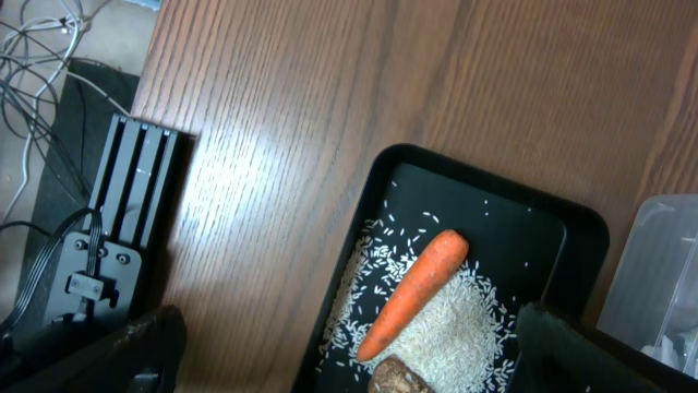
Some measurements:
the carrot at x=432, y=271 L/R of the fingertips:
Right.
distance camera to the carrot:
28cm.
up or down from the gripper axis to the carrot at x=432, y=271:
Down.
